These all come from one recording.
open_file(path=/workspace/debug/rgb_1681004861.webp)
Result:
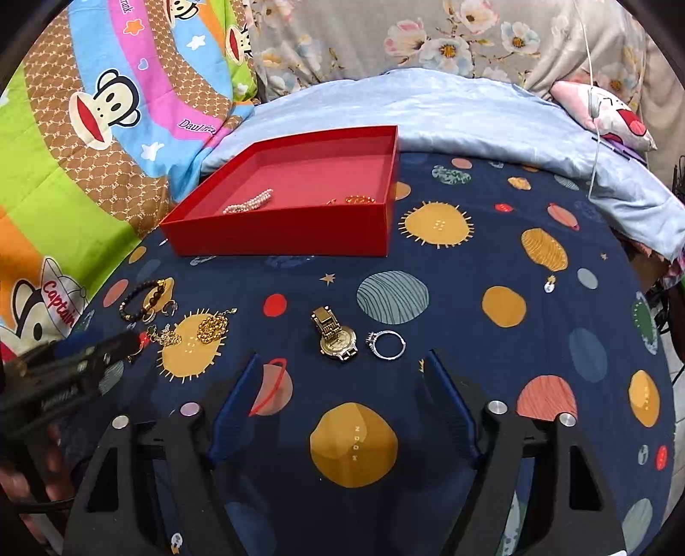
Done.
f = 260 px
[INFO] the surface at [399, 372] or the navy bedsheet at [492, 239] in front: The surface at [399, 372].
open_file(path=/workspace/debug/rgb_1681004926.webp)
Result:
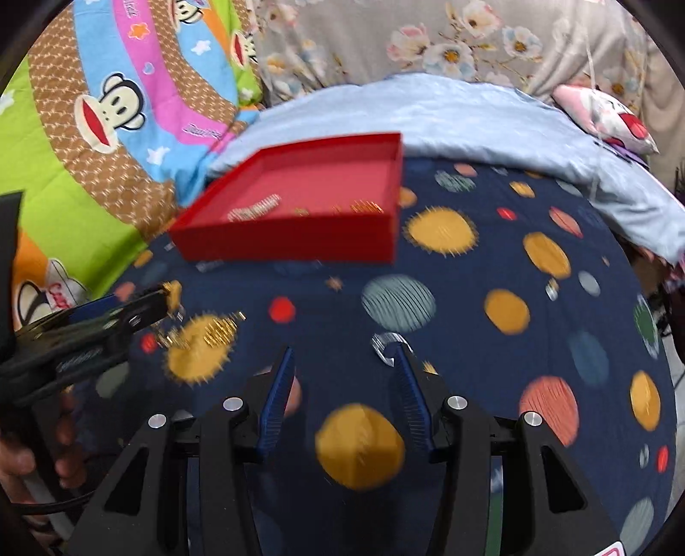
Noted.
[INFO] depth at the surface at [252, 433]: 7 centimetres.
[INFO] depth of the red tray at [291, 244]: 22 centimetres.
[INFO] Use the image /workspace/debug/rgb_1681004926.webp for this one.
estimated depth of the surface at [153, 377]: 17 centimetres.
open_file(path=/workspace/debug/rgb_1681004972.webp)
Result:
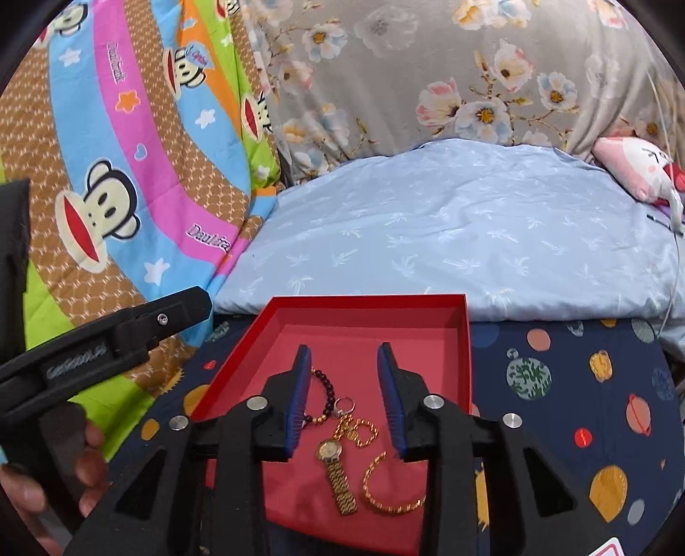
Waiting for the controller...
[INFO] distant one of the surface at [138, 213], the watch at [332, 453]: The surface at [138, 213].
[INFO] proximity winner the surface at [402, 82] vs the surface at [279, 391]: The surface at [279, 391].
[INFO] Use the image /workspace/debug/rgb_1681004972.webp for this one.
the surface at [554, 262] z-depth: 28 centimetres.
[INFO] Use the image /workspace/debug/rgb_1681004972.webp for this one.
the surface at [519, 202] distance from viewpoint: 45 centimetres.
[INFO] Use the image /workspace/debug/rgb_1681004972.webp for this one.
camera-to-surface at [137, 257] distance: 39 centimetres.
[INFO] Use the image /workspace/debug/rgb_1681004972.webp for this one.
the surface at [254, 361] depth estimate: 30 centimetres.
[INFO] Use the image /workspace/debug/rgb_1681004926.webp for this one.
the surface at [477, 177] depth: 31 centimetres.
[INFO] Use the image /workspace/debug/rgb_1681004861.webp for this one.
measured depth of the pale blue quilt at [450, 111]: 45 centimetres.
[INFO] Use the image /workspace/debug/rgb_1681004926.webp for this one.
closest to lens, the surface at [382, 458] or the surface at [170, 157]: The surface at [382, 458].
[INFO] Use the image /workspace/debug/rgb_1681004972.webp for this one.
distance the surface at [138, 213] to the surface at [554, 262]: 72 centimetres.
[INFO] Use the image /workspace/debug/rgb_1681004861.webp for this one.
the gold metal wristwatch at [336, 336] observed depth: 16 centimetres.
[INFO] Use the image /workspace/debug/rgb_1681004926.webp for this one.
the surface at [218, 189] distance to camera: 32 centimetres.
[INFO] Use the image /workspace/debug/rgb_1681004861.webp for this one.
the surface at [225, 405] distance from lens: 8 centimetres.
